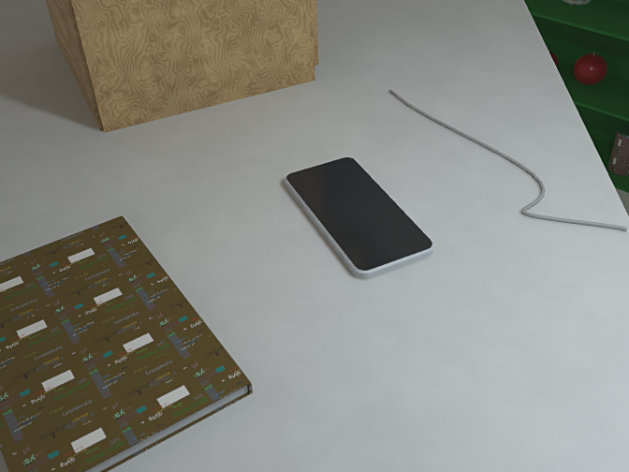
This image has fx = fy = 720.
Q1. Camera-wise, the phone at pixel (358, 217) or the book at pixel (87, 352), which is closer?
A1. the book

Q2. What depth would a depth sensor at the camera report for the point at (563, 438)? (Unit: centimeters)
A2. ~45.7 centimetres

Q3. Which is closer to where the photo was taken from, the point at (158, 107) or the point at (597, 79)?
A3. the point at (158, 107)

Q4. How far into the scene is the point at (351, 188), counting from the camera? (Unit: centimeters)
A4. ~65.8 centimetres

